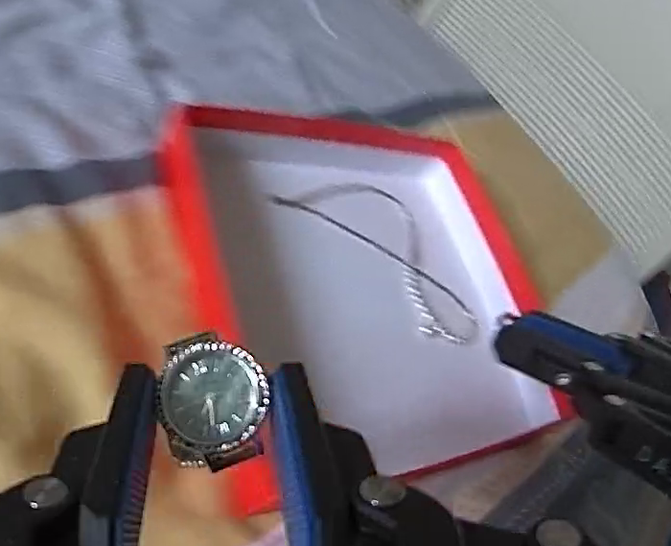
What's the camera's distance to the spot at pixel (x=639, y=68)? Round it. About 100 cm.
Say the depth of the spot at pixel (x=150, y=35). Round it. About 37 cm.
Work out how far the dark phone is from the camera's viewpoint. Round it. Can't see any dark phone.
